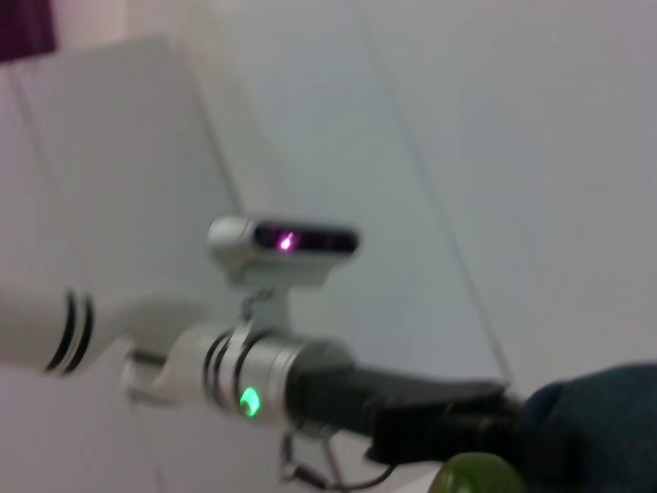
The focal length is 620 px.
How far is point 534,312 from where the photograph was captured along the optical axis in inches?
23.59

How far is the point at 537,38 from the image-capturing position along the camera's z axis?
492mm

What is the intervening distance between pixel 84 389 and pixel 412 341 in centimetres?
63.7

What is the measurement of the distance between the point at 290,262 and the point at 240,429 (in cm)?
91.6

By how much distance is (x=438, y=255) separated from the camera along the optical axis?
704 millimetres

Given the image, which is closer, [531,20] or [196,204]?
[531,20]

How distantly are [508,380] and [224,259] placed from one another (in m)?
0.419

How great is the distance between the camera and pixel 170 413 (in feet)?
3.813

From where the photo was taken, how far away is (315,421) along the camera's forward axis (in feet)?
1.063

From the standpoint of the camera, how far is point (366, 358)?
954mm

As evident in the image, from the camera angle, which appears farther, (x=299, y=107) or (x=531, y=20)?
(x=299, y=107)

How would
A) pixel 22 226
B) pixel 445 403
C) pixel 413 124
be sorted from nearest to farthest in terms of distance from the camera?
pixel 445 403 → pixel 413 124 → pixel 22 226

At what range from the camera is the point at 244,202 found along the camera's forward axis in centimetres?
119.6

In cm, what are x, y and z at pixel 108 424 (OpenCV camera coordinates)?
(-40.9, 31.8, 113.0)

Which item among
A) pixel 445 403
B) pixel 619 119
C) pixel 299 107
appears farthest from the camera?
pixel 299 107

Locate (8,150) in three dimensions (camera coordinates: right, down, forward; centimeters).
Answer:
(-57.6, -17.3, 110.8)

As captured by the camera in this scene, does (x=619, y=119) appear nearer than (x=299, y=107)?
Yes

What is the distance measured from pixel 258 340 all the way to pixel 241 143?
0.781 meters

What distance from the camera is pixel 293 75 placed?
2.808 feet

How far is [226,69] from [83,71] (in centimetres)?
30.7

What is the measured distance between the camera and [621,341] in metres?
0.520

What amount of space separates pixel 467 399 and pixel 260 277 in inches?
5.84

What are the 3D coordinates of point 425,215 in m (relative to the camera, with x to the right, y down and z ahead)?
(0.102, -0.037, 0.700)
